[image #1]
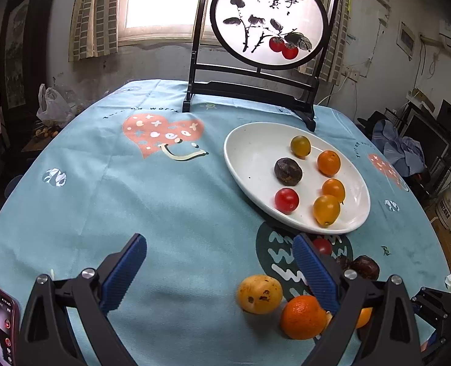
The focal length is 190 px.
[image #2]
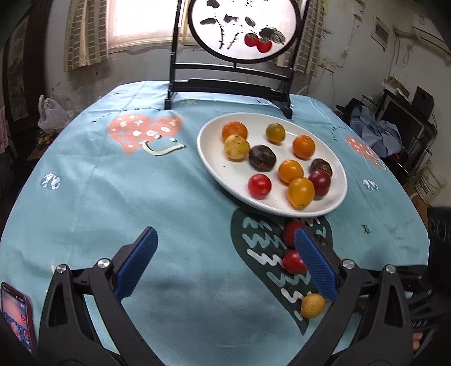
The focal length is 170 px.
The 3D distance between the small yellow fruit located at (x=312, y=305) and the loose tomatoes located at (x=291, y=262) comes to 53mm.
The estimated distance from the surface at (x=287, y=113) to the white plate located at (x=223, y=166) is 332mm.
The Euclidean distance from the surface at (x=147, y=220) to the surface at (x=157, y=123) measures 219mm.
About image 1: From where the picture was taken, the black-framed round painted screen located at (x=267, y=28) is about 343mm away.
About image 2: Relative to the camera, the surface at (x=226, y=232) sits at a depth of 187mm.
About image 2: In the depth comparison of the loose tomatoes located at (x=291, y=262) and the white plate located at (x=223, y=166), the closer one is the loose tomatoes.
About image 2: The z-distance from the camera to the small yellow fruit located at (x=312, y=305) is 116mm.
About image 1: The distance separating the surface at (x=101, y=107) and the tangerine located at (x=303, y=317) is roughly 521mm.
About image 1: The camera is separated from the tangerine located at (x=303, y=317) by 113mm.
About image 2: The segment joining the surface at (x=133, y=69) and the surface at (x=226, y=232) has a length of 1141mm.
